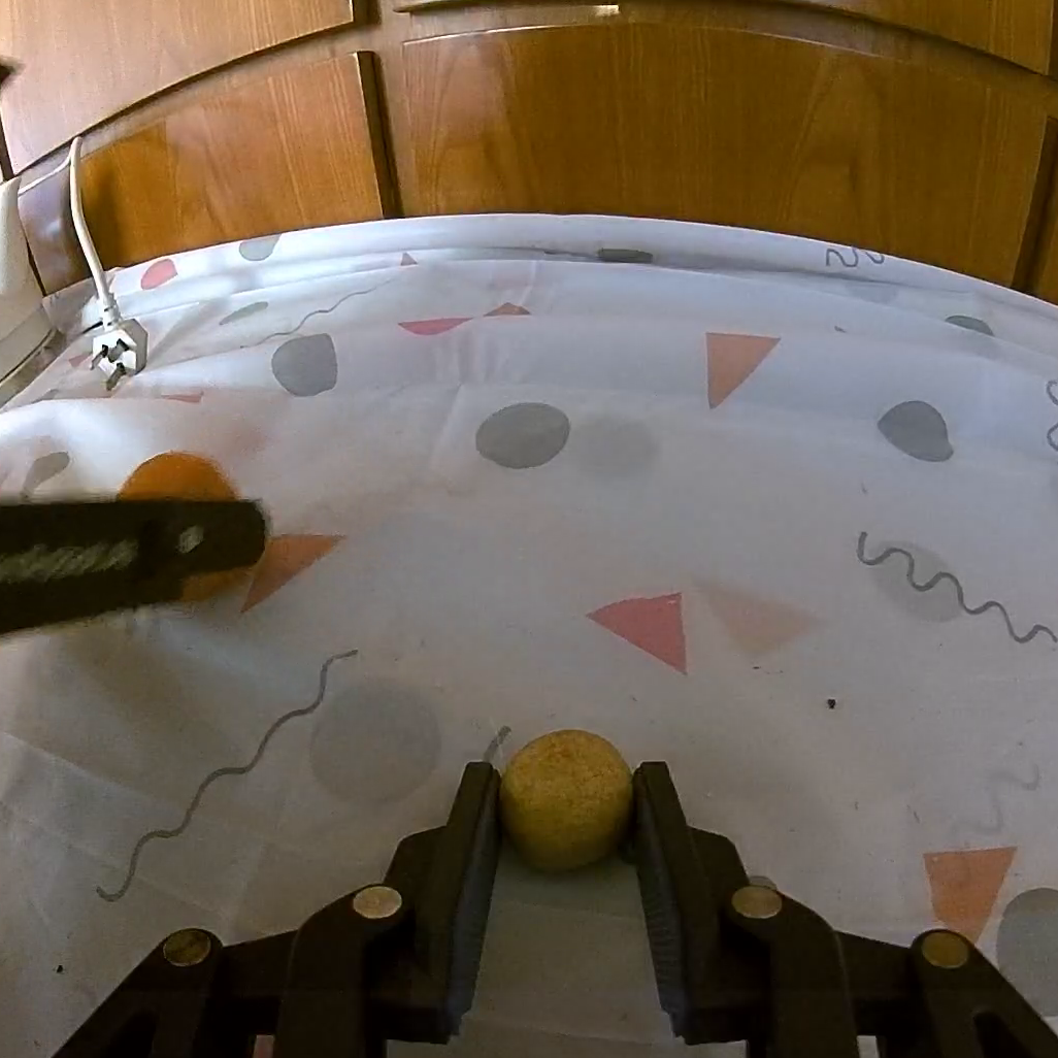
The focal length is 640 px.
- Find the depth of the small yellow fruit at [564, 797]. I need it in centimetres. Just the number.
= 10.7
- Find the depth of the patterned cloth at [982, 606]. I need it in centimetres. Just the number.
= 15.1
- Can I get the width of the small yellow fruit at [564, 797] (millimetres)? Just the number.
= 23
